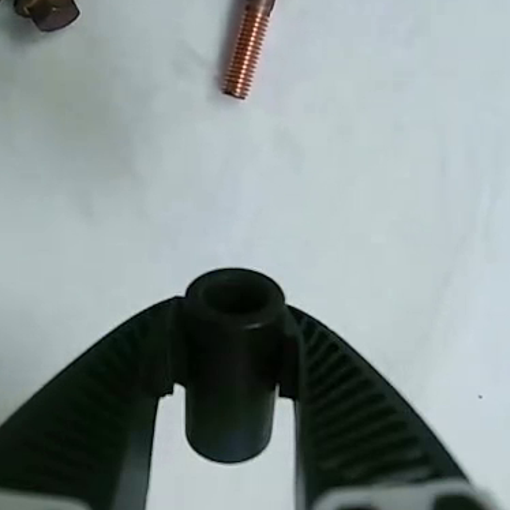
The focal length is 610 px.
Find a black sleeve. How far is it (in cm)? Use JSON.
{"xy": [233, 385], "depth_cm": 12.6}
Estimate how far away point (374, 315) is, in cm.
21.9
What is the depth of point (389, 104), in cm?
21.2
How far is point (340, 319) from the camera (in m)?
0.217
